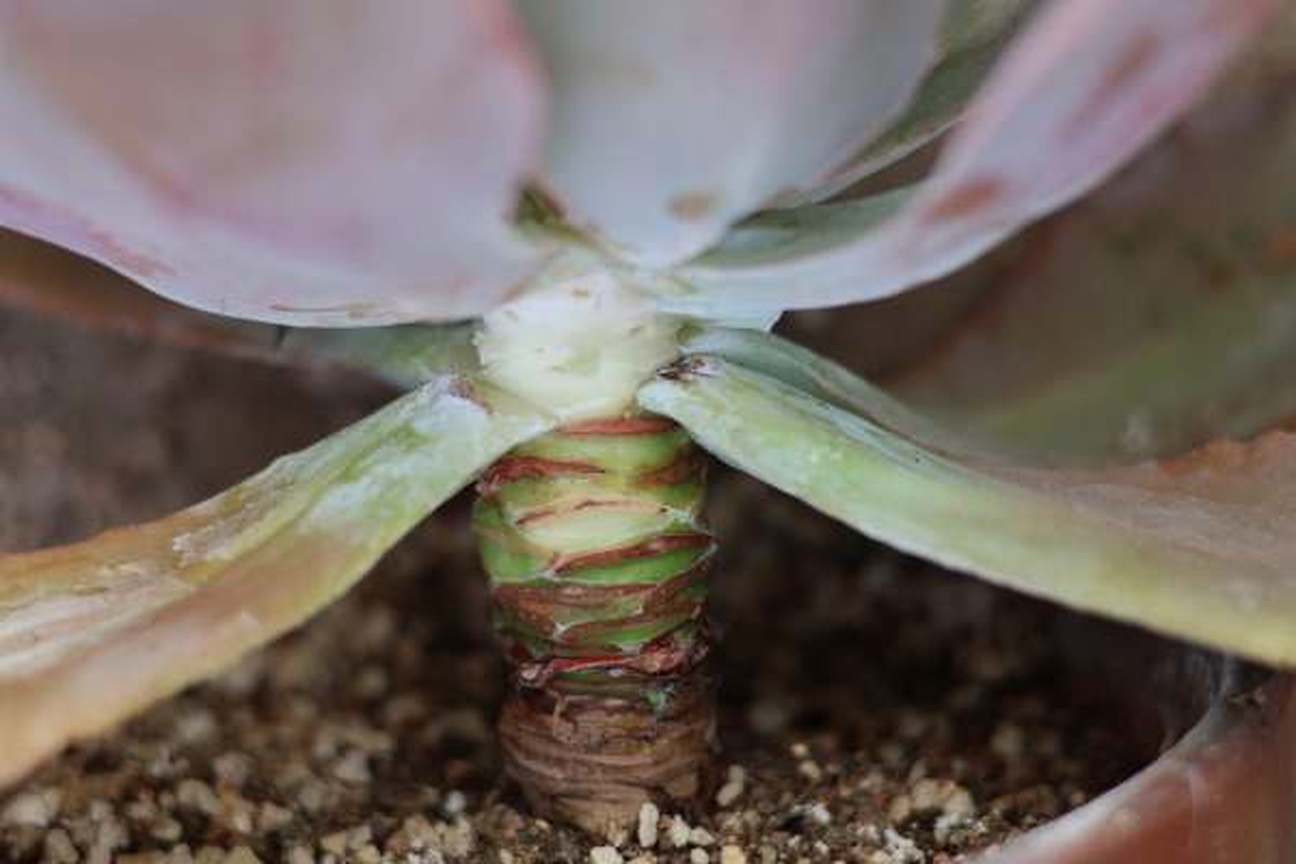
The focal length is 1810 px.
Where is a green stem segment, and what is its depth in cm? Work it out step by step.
Location: (603, 616)
Edges: (590, 422), (612, 832)
Size in the image = sqrt((612 - 590)^2 + (832 - 422)^2) = 411 px
Real size: about 3.1 cm
Distance from the camera = focal length * real size / size in the image = 1810 * 3.1 / 411 = 13.7 cm
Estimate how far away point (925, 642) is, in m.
0.18
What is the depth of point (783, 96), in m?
0.11
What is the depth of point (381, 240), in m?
0.11
